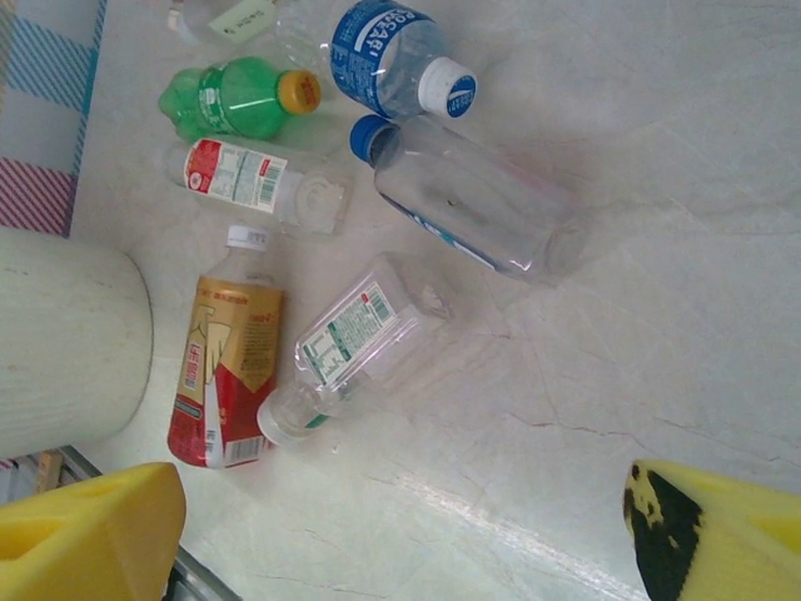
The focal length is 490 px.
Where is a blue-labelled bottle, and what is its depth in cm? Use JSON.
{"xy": [507, 218], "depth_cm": 24.7}
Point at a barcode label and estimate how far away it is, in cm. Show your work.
Location: (245, 450)
Edge pixels: (226, 454), (263, 446)
Span in the image = √((263 - 226)² + (454 - 446)²) = 38 px
Actual span ≈ 3.0 cm
Depth = focal length × actual span / span in the image = 490 × 3.0 / 38 = 38.7 cm
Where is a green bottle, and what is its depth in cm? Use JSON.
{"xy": [240, 97], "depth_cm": 37.1}
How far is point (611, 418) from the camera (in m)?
0.260
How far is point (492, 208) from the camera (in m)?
0.251
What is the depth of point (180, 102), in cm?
40.9
